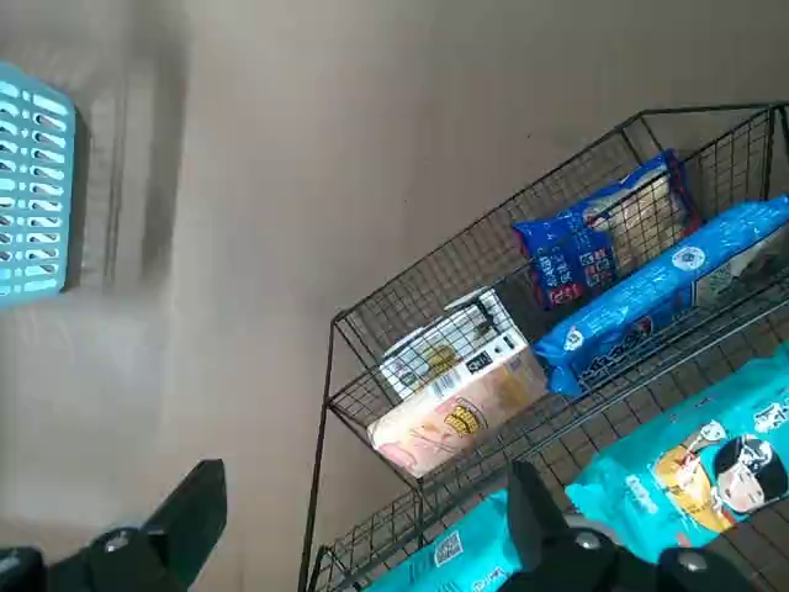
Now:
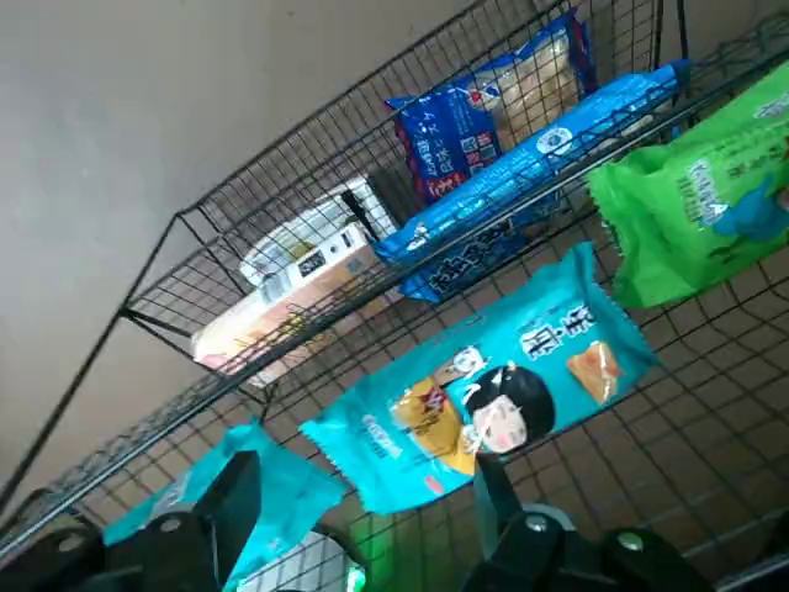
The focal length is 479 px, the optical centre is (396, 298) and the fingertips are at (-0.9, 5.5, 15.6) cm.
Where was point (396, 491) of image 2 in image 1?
[652, 545]
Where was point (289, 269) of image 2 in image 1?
[457, 367]
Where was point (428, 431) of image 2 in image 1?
[683, 491]
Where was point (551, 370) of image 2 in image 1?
[780, 441]
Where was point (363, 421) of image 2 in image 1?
[626, 481]
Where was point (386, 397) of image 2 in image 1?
[642, 462]
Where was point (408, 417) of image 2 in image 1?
[668, 478]
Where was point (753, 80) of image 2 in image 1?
out of view
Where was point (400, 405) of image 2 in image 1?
[659, 467]
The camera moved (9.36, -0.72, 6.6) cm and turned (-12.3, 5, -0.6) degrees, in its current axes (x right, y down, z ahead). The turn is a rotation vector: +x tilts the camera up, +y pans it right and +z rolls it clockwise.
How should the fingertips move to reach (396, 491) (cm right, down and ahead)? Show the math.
In image 1: (652, 545)
Lens distortion: small
Corrected for the turn = (652, 545) rotated by (12.3, -5, 0.6) degrees = (581, 421)
Shift in x = 581 - 396 = 185 px
Pixels from centre = 581 - 396 = 185 px
Depth = (focal length * move right - pixels from centre * move ahead) / shift = (479 * 9.36 - 185 * 6.6) / 185 = (4483.44 - 1221) / 185 = 3262.44 / 185 = 17.6 cm
Right of the camera = (x - centre x) * depth / focal length = (396 - 396) * 17.6 / 479 = 0.0 cm
Down from the camera = (y - centre y) * depth / focal length = (491 - 298) * 17.6 / 479 = 7.1 cm
From the fingertips = (right, down, depth) - fingertips = (0.0, 7.1, 17.6) - (-0.9, 5.5, 15.6) = (0.9, 1.6, 2.0) cm
Between the fingers? no
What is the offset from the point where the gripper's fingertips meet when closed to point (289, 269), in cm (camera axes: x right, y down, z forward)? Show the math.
In image 1: (457, 367)
Lens distortion: small
Corrected for the turn = (457, 367) rotated by (12.3, -5, 0.6) degrees = (414, 264)
Shift in x = 414 - 289 = 125 px
Pixels from centre = 414 - 396 = 18 px
Depth = (focal length * move right - pixels from centre * move ahead) / shift = (479 * 9.36 - 18 * 6.6) / 125 = (4483.44 - 118.8) / 125 = 4364.64 / 125 = 34.9 cm
Right of the camera = (x - centre x) * depth / focal length = (289 - 396) * 34.9 / 479 = -7.8 cm
Down from the camera = (y - centre y) * depth / focal length = (269 - 298) * 34.9 / 479 = -2.1 cm
From the fingertips = (right, down, depth) - fingertips = (-7.8, -2.1, 34.9) - (-0.9, 5.5, 15.6) = (-6.9, -7.6, 19.3) cm
Between the fingers? no
